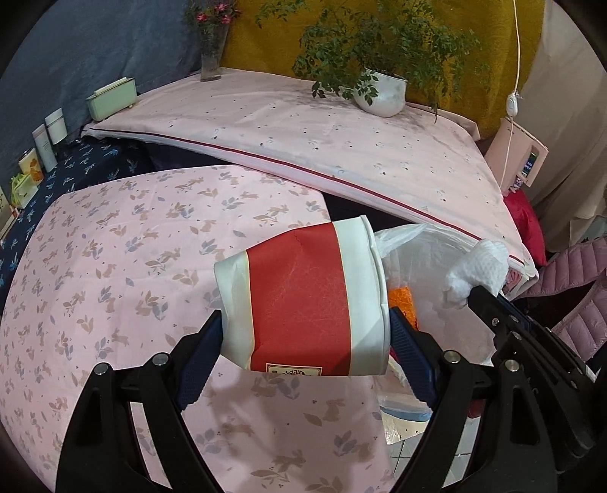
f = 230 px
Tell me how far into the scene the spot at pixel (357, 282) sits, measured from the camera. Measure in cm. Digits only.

11.3

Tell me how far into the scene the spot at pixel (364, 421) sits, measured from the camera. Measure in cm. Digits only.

17.0

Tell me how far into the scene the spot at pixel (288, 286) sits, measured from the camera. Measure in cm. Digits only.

11.0

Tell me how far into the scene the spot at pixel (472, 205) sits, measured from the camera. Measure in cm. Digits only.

36.3

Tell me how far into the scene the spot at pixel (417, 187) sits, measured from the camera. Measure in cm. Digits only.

36.2

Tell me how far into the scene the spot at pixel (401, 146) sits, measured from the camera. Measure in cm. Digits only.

47.0

